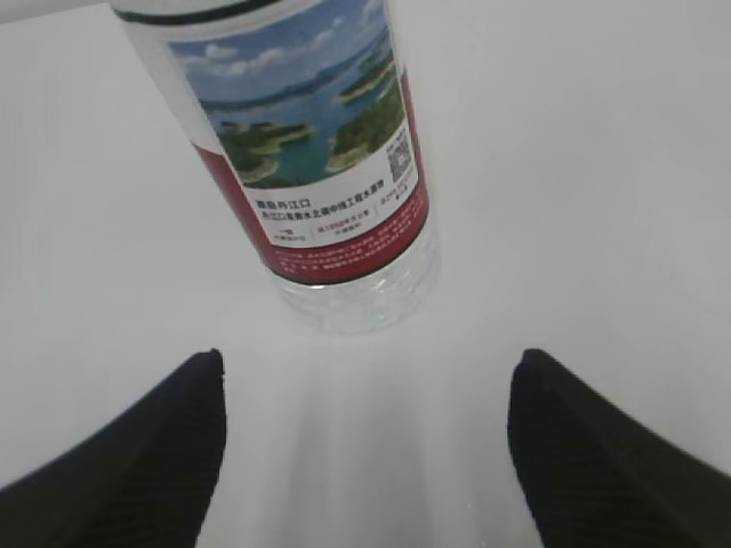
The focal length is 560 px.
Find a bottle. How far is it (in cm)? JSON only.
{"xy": [288, 94], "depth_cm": 12.1}
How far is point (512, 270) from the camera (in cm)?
19.8
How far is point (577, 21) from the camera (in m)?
0.282
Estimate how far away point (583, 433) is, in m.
0.084
